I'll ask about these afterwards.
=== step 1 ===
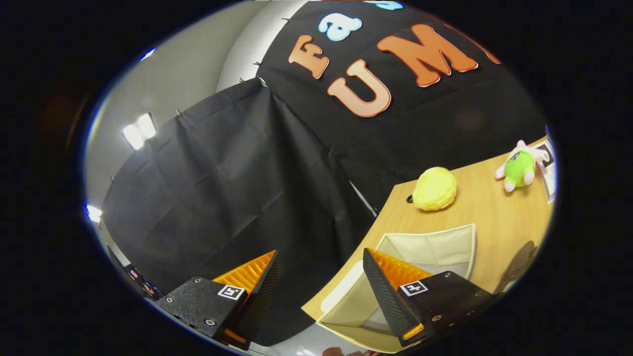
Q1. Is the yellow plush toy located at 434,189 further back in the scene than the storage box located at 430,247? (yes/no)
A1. yes

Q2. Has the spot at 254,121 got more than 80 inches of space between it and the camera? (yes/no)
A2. no

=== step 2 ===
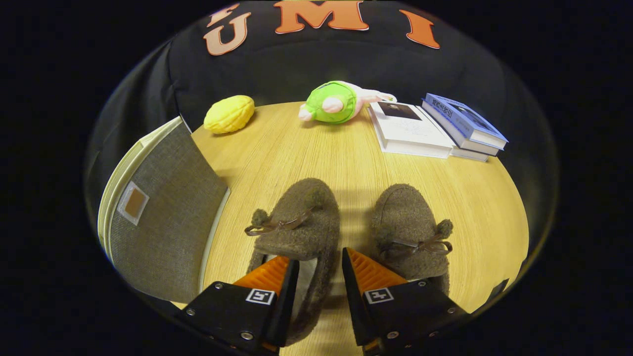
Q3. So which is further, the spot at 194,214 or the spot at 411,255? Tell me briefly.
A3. That would be the spot at 194,214.

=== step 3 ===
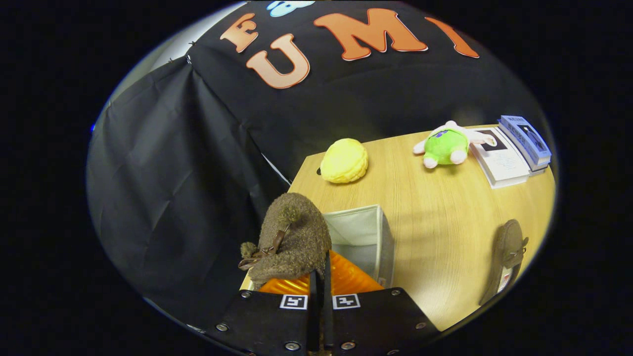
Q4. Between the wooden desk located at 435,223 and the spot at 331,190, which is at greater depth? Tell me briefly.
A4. I think the spot at 331,190.

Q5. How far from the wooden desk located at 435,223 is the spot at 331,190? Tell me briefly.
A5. Just about 13 inches.

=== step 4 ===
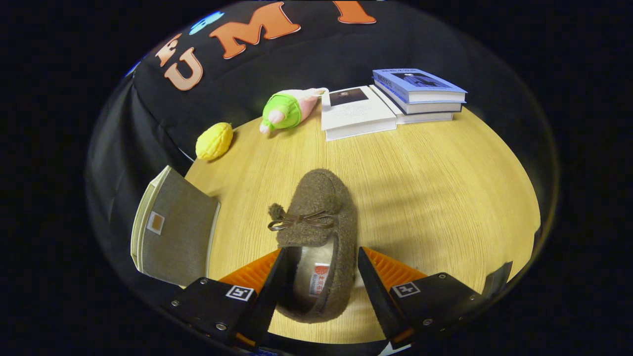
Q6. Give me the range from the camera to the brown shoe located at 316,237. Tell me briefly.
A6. It's roughly 6 inches from the lens.

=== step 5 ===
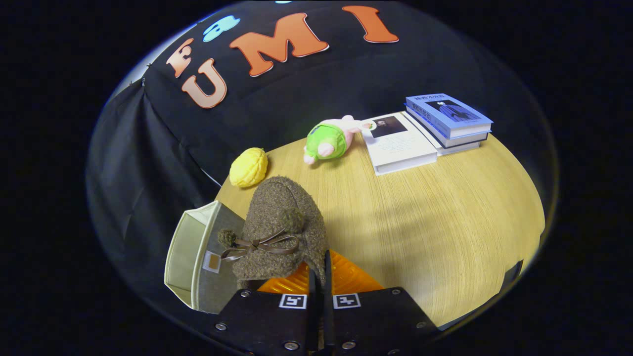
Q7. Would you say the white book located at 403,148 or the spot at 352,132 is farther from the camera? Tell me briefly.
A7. It's the spot at 352,132.

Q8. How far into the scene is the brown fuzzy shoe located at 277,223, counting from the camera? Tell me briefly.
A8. 5 inches.

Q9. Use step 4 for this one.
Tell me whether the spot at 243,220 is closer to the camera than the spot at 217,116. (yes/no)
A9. yes

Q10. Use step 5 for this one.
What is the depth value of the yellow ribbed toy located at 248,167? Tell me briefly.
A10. It's roughly 20 inches from the lens.

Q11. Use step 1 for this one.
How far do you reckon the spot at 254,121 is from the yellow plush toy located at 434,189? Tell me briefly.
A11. I get 41 inches.

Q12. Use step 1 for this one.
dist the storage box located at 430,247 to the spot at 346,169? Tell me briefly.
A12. Around 35 inches.

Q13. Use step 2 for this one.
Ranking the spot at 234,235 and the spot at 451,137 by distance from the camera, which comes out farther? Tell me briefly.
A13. The spot at 451,137 is farther.

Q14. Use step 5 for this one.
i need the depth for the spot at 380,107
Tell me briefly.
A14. It's roughly 23 inches from the lens.

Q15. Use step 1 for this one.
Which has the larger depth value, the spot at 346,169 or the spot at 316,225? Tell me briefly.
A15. Probably the spot at 346,169.

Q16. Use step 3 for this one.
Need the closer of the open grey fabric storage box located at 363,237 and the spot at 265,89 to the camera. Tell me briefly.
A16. The open grey fabric storage box located at 363,237 is nearer.

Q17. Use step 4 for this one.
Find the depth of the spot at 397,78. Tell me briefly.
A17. It's 11 inches away.

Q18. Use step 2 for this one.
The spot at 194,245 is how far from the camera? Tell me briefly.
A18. I'd say 6 inches.

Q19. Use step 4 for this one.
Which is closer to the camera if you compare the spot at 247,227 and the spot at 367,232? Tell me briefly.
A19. The spot at 367,232 is closest.

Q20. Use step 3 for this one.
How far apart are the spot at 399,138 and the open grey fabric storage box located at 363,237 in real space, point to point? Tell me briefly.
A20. roughly 19 inches

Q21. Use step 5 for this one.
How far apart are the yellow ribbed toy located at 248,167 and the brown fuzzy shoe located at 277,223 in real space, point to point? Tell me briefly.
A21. About 18 inches apart.

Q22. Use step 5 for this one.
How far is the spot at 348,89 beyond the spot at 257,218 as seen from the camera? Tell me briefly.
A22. About 16 inches.

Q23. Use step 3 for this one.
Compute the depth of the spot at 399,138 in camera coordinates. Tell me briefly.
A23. Roughly 22 inches.

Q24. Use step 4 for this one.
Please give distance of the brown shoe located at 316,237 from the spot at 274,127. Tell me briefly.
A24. I'd say 15 inches.

